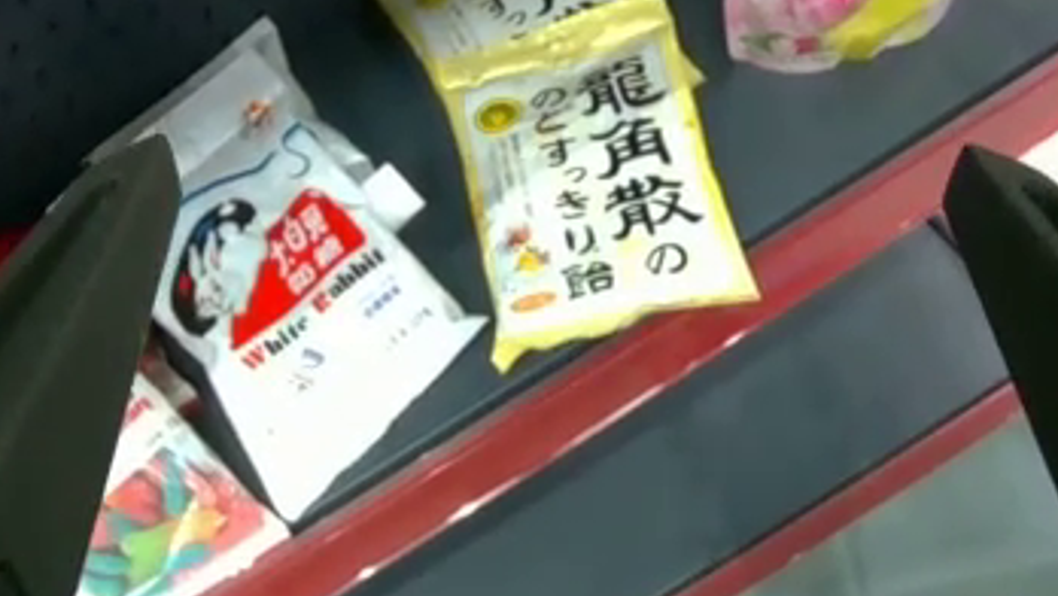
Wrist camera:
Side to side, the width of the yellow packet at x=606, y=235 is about 122 millimetres.
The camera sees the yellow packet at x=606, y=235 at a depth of 495 millimetres.
